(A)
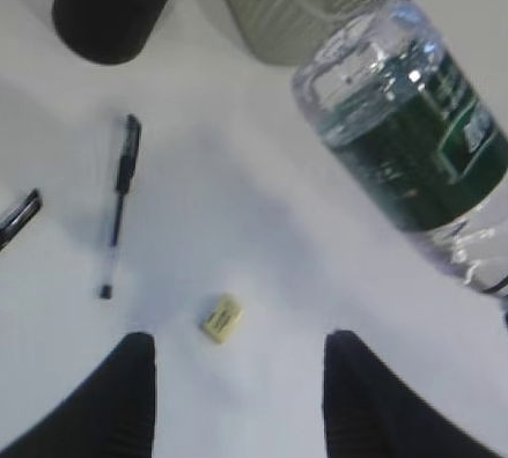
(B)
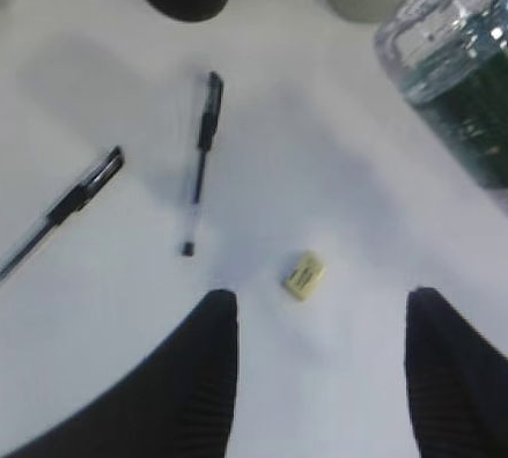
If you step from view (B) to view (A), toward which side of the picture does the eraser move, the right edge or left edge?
Left edge.
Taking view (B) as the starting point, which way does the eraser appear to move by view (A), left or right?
Left.
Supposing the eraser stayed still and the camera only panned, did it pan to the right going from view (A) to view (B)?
No.
